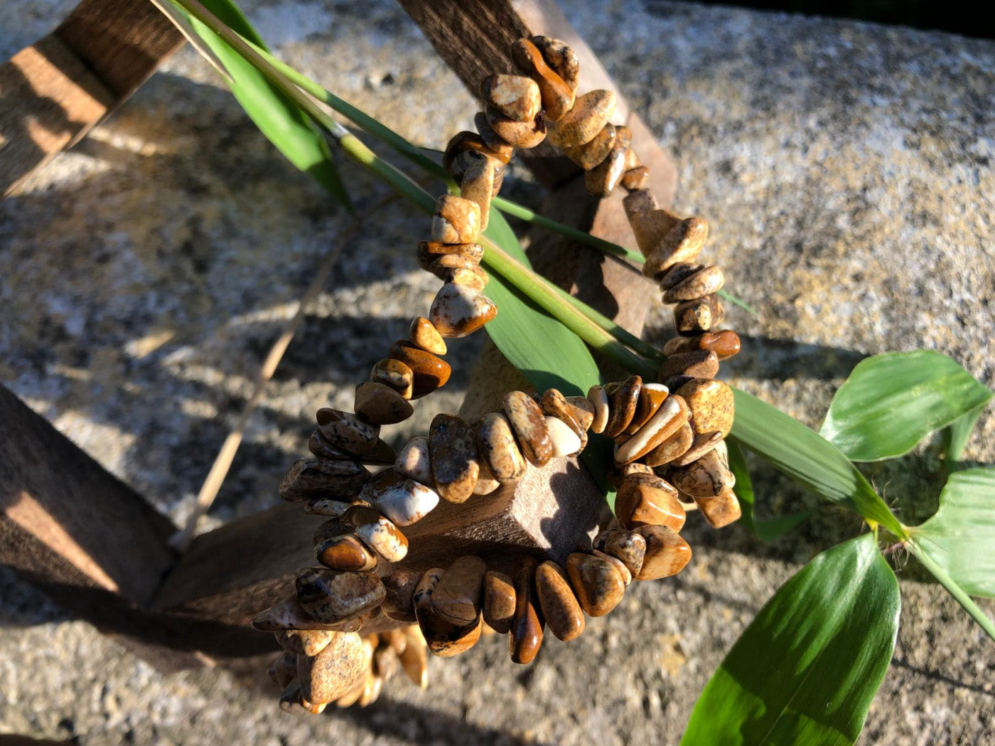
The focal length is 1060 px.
[request] How far off is the brown stone bead @ [525, 614] from the broad green leaf @ [808, 458] in centimetres?
[reply] 5 centimetres.
[request] Tell me how much more distant the broad green leaf @ [808, 458] is than the brown stone bead @ [525, 614]. (in centimetres)
[reply] 2 centimetres.
[request] What depth does the camera see the beaded bracelet @ [512, 435] at in centimetres?
[reply] 13 centimetres.
[request] Of the point at [360, 520] and the point at [101, 28], which has the smaller depth?
[reply] The point at [360, 520].
[request] How distant is the beaded bracelet @ [512, 435] from the point at [360, 520] in centimetres?
[reply] 2 centimetres.
[request] So how far away from us is the point at [265, 98] in this picture in centimetres?
[reply] 17 centimetres.
